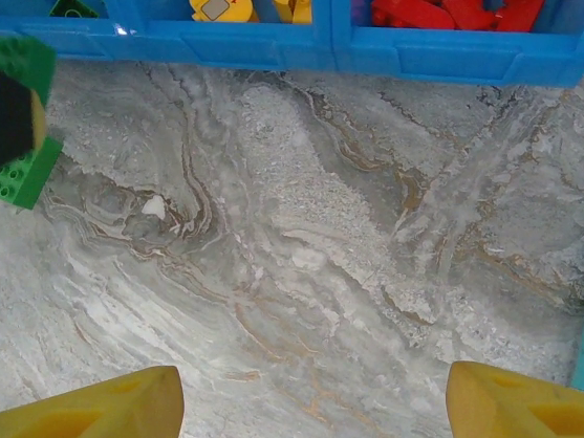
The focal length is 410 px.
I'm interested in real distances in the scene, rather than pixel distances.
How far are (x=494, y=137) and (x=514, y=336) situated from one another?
134 mm

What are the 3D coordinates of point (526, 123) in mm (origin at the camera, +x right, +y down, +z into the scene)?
(162, -66, 275)

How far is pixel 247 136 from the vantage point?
1.074 ft

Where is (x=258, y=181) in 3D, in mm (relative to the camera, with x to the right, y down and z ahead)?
(-25, -28, 315)

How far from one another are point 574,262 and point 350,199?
0.148 m

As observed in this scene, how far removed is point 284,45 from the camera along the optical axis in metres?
0.279

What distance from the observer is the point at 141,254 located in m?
0.326

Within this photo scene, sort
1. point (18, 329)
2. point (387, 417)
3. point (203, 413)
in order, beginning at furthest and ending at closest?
point (18, 329) > point (203, 413) > point (387, 417)

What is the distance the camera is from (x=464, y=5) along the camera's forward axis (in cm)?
27.0

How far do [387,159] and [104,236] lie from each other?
0.233m

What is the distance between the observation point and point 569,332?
9.34 inches

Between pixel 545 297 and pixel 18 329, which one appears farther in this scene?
pixel 18 329

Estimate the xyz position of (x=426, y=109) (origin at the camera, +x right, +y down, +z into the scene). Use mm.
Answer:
(98, -80, 296)

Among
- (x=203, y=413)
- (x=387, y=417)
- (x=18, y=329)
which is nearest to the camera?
(x=387, y=417)

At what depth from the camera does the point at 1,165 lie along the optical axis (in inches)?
9.03

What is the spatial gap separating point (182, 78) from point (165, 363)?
0.234 m

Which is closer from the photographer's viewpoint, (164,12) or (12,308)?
(164,12)

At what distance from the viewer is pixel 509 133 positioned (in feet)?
0.906

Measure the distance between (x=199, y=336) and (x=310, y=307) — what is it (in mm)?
85

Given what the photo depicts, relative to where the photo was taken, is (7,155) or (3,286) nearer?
(7,155)

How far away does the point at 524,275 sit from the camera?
0.252 m

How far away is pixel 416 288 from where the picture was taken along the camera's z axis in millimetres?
266

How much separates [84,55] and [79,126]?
61mm
